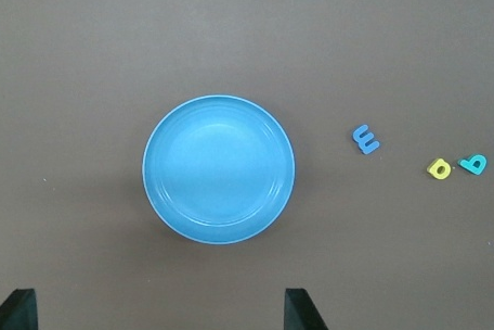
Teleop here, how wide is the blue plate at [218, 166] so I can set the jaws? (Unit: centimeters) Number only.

19.5

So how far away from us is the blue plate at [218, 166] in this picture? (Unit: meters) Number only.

0.563

